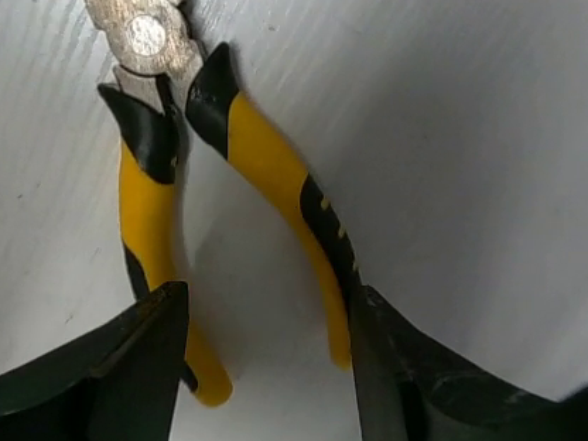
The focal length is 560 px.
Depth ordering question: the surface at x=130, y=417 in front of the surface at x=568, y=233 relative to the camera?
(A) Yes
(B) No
(A) Yes
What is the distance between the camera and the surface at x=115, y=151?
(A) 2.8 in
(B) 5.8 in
(B) 5.8 in
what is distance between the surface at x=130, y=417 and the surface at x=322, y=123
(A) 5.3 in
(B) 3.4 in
(B) 3.4 in
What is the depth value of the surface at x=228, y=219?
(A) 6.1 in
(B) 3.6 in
(A) 6.1 in
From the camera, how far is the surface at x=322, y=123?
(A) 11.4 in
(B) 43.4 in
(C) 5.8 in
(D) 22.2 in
(C) 5.8 in
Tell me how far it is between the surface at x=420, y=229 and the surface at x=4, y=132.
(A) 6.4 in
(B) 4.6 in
(B) 4.6 in
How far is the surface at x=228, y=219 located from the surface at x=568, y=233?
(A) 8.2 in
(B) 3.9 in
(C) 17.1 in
(B) 3.9 in
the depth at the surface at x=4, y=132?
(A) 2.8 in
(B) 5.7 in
(B) 5.7 in
